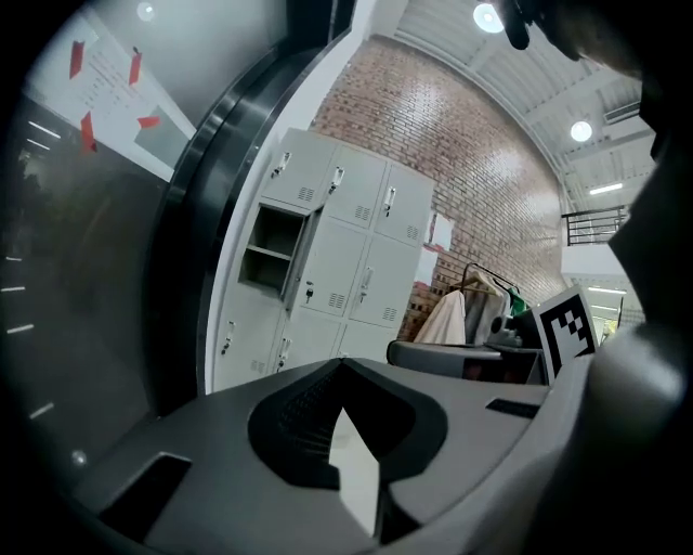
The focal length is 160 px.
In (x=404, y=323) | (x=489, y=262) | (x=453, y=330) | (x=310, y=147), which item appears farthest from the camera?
(x=489, y=262)

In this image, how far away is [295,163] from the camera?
0.713 metres

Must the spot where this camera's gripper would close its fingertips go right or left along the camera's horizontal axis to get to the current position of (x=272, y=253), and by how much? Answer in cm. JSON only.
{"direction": "left", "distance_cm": 35.6}

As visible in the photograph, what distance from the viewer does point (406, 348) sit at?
0.132 meters

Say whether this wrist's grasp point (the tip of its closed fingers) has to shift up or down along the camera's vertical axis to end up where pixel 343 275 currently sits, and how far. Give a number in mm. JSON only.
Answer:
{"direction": "up", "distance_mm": 53}

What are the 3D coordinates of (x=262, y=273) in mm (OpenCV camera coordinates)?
(-557, -14, 1046)

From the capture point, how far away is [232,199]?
1.778 feet

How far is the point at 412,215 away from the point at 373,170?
0.321 meters

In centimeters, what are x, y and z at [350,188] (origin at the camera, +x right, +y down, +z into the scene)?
(3.0, -44.3, 76.6)

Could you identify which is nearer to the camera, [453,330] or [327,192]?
[327,192]

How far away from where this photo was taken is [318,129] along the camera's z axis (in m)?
1.125

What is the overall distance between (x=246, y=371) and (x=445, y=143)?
104.69 inches

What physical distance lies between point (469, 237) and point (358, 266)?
56.20 inches

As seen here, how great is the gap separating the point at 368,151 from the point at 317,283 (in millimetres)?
775

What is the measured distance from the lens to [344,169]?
0.757 metres

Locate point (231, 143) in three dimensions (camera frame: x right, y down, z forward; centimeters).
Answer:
(-47.5, -55.6, 49.0)

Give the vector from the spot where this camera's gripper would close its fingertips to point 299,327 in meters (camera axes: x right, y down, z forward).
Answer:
(-0.225, 0.199, 0.643)

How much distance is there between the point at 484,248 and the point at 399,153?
1370 mm

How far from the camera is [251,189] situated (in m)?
0.667

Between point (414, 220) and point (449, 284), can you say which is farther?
point (449, 284)

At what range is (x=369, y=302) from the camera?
2.645 feet

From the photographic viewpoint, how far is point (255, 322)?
2.350 feet

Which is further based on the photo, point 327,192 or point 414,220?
point 414,220

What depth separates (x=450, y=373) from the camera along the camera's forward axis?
4.27 inches

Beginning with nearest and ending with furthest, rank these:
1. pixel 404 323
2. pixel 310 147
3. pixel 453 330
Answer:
pixel 310 147
pixel 453 330
pixel 404 323

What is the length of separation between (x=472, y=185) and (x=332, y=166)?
1.725 metres

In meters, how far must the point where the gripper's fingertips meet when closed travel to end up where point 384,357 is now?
0.855
